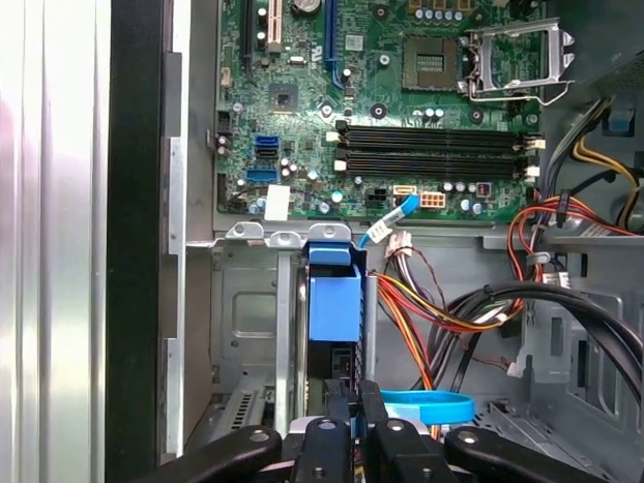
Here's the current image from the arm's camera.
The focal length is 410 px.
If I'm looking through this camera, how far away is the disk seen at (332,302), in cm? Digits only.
16.8

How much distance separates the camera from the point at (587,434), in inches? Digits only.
10.1

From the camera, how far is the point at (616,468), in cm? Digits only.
23.4

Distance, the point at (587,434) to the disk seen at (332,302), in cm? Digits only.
21.1

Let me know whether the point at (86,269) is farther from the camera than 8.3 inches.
yes

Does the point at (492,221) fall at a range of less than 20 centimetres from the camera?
no

